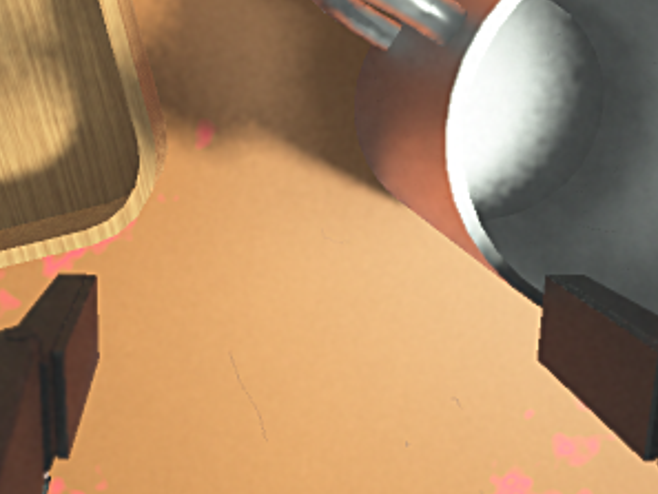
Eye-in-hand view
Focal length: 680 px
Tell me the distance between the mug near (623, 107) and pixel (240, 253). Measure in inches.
5.5in
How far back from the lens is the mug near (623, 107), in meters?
The depth is 0.251m.
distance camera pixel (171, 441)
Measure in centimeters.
Close to 27.6cm.
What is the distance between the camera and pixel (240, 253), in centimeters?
Depth: 26.0cm.
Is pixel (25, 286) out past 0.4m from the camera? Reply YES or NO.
NO
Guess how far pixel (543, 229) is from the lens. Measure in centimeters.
Somewhere near 24.6cm.
